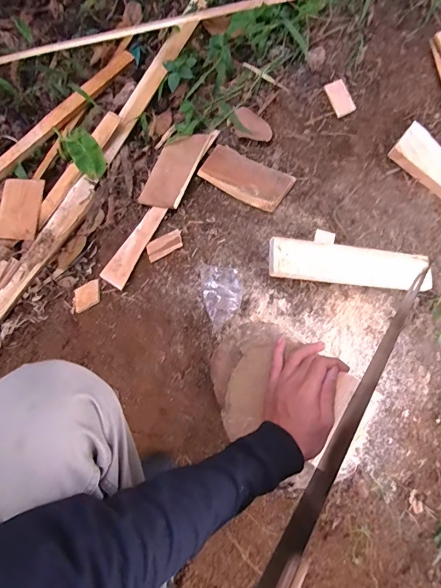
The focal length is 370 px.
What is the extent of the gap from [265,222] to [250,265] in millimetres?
92

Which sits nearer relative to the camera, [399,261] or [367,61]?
[399,261]

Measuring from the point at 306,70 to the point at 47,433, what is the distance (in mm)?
803

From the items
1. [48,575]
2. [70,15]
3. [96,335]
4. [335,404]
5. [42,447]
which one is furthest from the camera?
[70,15]

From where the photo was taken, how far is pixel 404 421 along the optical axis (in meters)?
0.667

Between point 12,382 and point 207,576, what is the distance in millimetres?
555

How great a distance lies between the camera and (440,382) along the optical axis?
730 mm

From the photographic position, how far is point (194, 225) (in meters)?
0.728

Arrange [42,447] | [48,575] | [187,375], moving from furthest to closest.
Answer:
[187,375] → [42,447] → [48,575]

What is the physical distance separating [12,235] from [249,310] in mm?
632

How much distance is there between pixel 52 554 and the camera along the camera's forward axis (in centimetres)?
24.5

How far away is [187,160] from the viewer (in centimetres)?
76.3

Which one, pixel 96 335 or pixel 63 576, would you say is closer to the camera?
pixel 63 576

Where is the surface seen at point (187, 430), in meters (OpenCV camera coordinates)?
(-0.057, 0.238, 0.639)

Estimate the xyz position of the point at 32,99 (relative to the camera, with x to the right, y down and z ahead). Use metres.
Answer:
(-0.527, -0.542, 1.024)

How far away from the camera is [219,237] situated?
2.317ft

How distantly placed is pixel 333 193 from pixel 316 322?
24.8 centimetres

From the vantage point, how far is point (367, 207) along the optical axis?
2.253ft

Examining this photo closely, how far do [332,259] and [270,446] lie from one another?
349 millimetres

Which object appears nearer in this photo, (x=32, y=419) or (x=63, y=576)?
(x=63, y=576)

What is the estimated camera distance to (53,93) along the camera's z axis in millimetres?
1047

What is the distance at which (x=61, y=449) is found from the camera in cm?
29.0

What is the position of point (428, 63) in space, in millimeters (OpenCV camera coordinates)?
(393, -435, 693)
